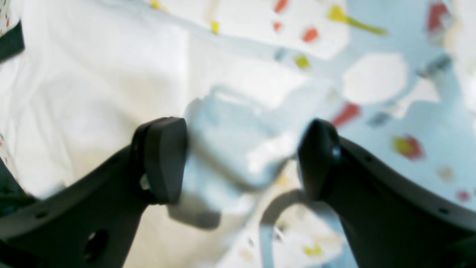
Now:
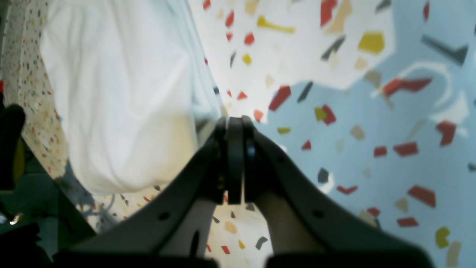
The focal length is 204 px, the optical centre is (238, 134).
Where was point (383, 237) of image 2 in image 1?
on the gripper
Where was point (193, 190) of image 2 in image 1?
on the gripper
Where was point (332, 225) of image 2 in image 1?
on the gripper
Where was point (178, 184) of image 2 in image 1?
on the gripper
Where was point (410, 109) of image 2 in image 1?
out of view
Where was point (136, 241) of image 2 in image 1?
on the gripper
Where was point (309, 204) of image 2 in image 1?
on the gripper
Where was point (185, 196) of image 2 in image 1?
on the gripper
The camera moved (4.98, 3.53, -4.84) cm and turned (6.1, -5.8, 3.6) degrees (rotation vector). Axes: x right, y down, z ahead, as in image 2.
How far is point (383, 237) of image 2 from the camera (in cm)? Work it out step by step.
In image 1: it moves with the camera, so can't triangulate
Estimated depth: about 4.9 cm
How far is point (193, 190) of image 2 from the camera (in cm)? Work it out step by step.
In image 1: it moves with the camera, so can't triangulate
Estimated depth: about 6.8 cm
